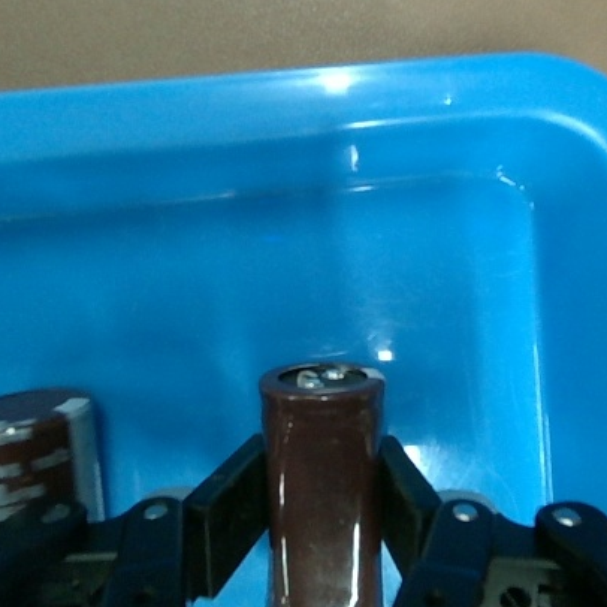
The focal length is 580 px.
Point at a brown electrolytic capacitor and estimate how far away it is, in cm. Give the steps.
Position in the image: (320, 501)
Edge pixels: (268, 491), (376, 491)
Apparent size = 376 − 268 = 108 px
Actual size ≈ 2.4 cm
Depth = focal length × actual size / apparent size = 580 × 2.4 / 108 = 12.9 cm
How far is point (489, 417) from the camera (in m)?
0.159
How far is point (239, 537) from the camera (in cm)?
12.6
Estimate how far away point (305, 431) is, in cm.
12.6
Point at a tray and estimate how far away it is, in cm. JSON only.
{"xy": [326, 87], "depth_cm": 11.5}
